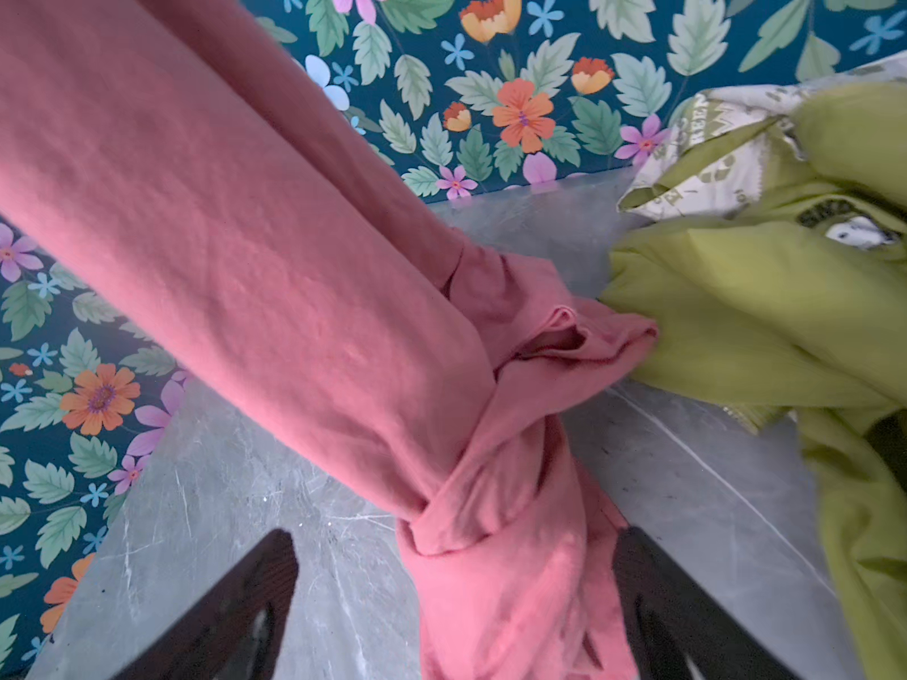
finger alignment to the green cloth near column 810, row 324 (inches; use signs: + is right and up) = (7, 0)
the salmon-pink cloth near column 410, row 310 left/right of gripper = left
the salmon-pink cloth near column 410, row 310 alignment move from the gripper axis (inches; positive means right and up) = (-1, 1)
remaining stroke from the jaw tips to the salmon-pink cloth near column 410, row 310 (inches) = 3
